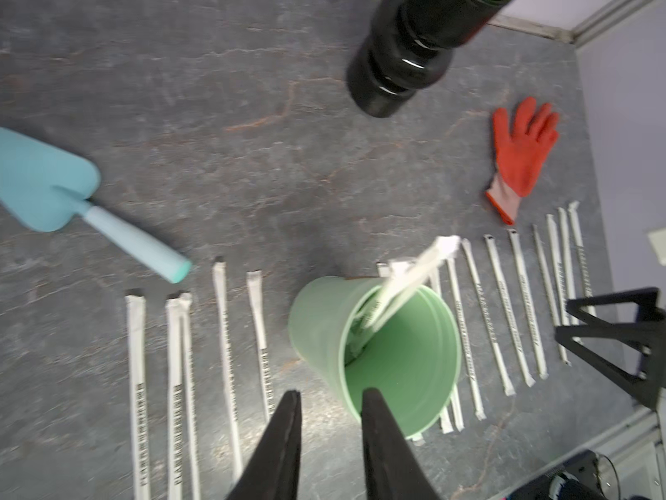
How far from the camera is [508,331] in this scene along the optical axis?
1.496 feet

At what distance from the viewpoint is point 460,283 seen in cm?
42.9

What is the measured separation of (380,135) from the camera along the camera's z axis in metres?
0.398

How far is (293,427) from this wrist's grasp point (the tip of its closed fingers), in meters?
0.022

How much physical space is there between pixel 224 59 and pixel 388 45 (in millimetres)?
191

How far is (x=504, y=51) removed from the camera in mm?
503

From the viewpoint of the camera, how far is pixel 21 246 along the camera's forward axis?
0.251m

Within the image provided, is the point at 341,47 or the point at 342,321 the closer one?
the point at 342,321

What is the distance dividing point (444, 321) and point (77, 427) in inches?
13.57

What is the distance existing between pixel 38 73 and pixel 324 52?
1.014 ft

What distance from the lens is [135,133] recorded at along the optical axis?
0.290 m

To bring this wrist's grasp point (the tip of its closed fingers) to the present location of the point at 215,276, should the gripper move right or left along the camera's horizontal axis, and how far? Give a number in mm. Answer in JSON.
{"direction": "left", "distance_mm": 126}

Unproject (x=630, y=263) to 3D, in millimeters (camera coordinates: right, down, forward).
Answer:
(565, 24, 547)

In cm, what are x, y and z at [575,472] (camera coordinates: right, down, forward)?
(40.0, 34.4, 47.8)

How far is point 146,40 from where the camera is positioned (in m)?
0.299

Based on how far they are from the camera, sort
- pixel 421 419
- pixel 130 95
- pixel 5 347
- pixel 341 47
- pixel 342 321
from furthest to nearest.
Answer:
pixel 341 47 > pixel 130 95 > pixel 5 347 > pixel 421 419 > pixel 342 321

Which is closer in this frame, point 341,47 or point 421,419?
point 421,419

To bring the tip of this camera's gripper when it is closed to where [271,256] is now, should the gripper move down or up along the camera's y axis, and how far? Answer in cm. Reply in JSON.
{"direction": "up", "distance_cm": 4.2}

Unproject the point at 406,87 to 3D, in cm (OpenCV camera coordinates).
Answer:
(8.5, -17.8, 32.9)

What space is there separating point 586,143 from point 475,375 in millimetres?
495

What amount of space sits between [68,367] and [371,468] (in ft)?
1.043

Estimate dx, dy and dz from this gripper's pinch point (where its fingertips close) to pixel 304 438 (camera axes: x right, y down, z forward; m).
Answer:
(-0.031, 0.157, 0.235)

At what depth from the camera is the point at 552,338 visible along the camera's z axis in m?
0.491

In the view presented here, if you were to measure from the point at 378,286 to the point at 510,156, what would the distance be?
41.1 cm

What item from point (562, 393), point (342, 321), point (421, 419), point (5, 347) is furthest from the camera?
point (562, 393)

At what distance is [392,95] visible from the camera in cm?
34.8

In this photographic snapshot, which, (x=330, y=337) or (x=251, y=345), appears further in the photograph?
(x=251, y=345)
